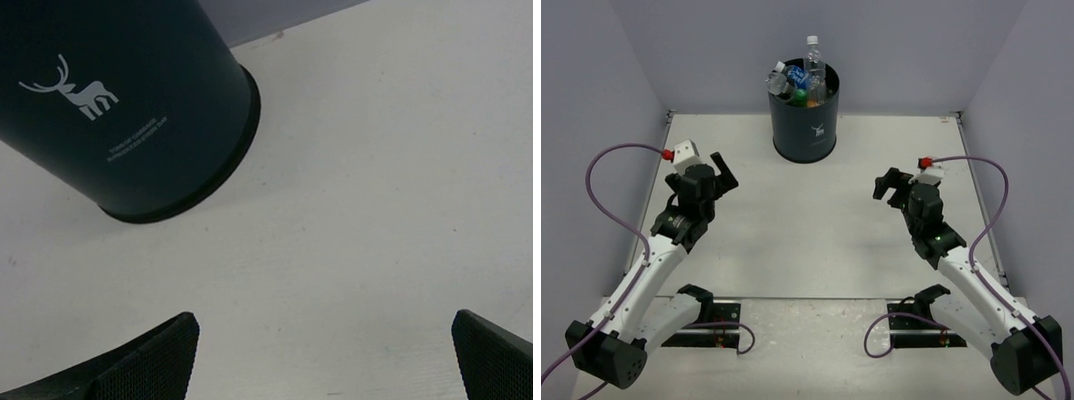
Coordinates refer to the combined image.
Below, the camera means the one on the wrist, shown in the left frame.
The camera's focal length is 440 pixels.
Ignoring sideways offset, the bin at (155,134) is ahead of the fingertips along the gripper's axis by 24.5 cm.
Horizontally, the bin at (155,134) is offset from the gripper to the left.
